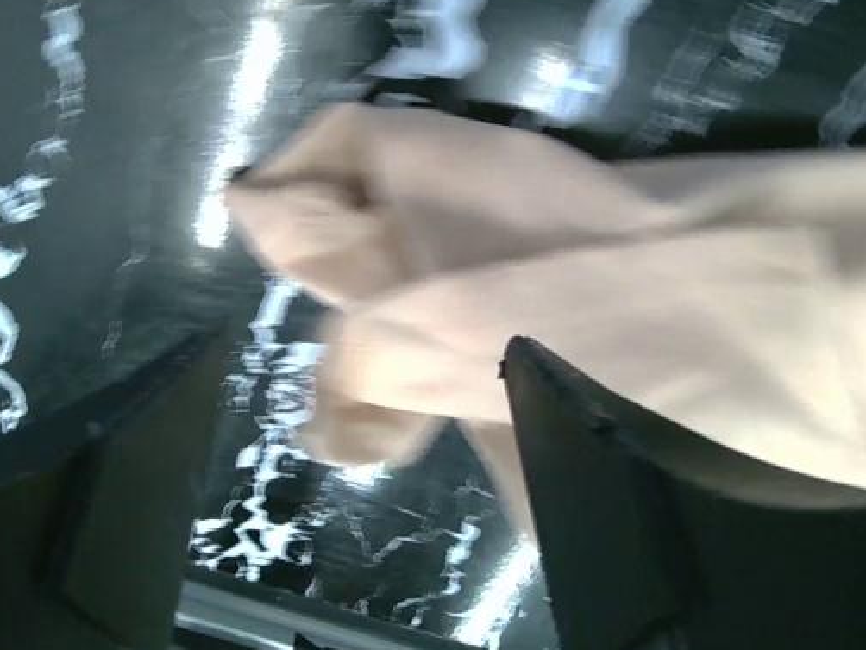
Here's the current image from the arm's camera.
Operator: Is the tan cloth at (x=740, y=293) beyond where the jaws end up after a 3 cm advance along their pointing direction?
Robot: yes
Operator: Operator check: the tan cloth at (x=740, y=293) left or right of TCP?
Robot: right
